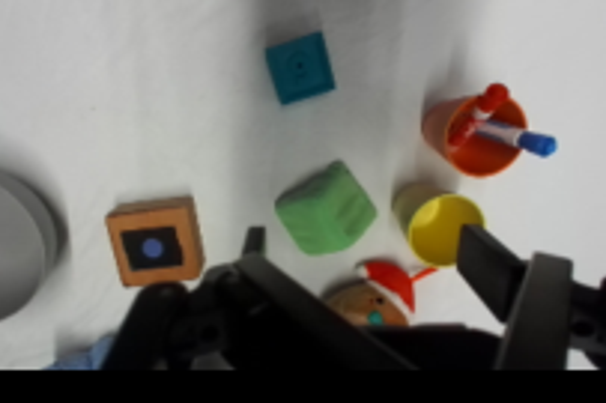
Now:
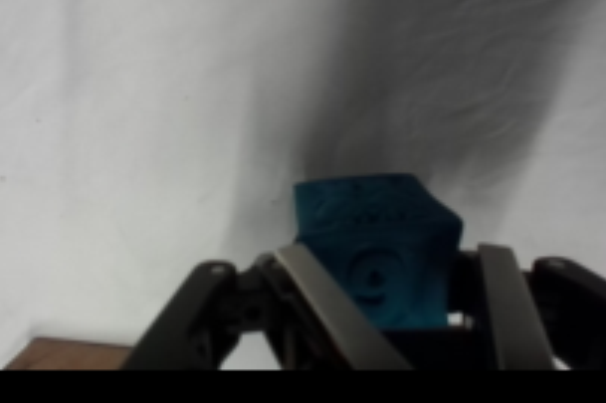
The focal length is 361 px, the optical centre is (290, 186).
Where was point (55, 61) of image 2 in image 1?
[115, 38]
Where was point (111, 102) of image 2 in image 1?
[146, 54]
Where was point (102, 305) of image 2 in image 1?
[156, 172]
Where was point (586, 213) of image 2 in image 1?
[385, 66]
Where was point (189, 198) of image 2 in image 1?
[193, 98]
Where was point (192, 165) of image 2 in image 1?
[192, 79]
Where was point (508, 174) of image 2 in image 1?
[344, 54]
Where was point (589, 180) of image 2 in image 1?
[381, 49]
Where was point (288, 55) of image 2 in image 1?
[228, 15]
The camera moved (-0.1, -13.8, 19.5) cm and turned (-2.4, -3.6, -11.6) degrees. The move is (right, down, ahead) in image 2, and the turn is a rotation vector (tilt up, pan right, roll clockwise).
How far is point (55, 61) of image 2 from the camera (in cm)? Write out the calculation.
Match in image 1: (115, 38)
Lens distortion: small
With the camera's turn undone = (115, 38) rotated by (2.4, 3.6, 11.6) degrees = (173, -6)
Shift in x = 173 − 55 = 118 px
Pixels from centre = 173 − 290 = -117 px
Depth = (focal length × move right − pixels from centre × move ahead) ÷ shift = (361 × (-0.1) − (-117) × 19.5) ÷ 118 = (-36.1 − (-2281.5)) ÷ 118 = 2245.4 ÷ 118 = 19.0 cm
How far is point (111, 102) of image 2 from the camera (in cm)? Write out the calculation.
Match in image 1: (146, 54)
Lens distortion: small
With the camera's turn undone = (146, 54) rotated by (2.4, 3.6, 11.6) degrees = (200, 15)
Shift in x = 200 − 111 = 89 px
Pixels from centre = 200 − 290 = -90 px
Depth = (focal length × move right − pixels from centre × move ahead) ÷ shift = (361 × (-0.1) − (-90) × 19.5) ÷ 89 = (-36.1 − (-1755)) ÷ 89 = 1718.9 ÷ 89 = 19.3 cm
